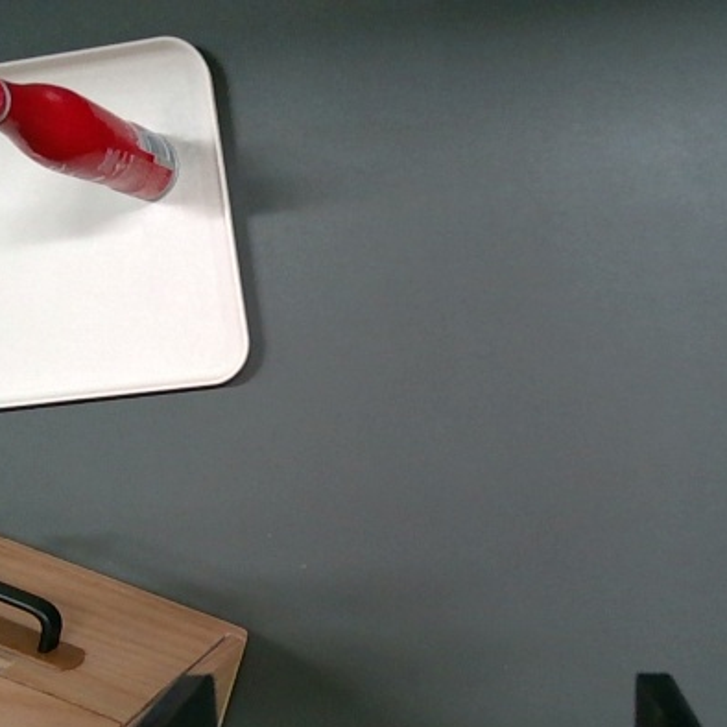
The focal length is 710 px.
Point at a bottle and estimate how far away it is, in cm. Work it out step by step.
Location: (72, 139)
Endpoints: (38, 163), (75, 91)
Size in pixels = sqrt((75 - 38)^2 + (163 - 91)^2) = 81 px
True size ≈ 5.0 cm
Depth = focal length * true size / size in pixels = 710 * 5.0 / 81 = 43.8 cm
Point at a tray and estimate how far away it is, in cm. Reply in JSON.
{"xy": [11, 297], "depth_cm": 58.2}
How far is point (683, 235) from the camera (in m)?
0.54
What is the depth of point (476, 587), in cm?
58.8
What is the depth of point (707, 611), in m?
0.58
